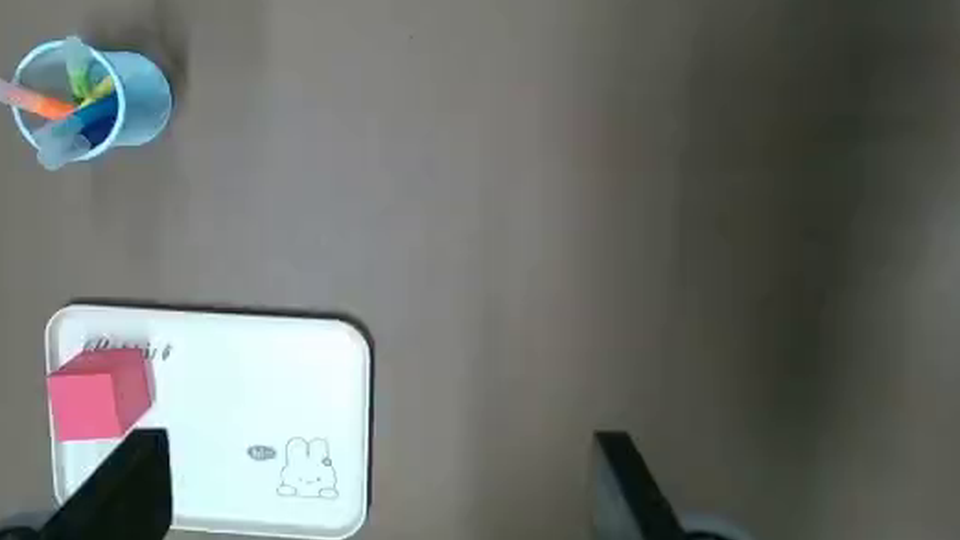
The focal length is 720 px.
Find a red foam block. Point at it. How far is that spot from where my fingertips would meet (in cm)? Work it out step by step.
Where the fingertips would meet: pixel (385, 443), depth ~ 15.6 cm
Red foam block: pixel (98, 393), depth ~ 61.0 cm
Ahead = object depth - fingertip depth = 61.0 - 15.6 = 45.4 cm
Right of the fingertips ~ -27.0 cm
Down from the fingertips ~ 10.6 cm
Straight-line distance = sqrt(ahead**2 + right**2 + down**2) = sqrt(45.4**2 + (-27.0)**2 + 10.6**2) = 53.9 cm
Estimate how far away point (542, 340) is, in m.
0.65
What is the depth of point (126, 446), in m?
0.13
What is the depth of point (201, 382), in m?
0.67
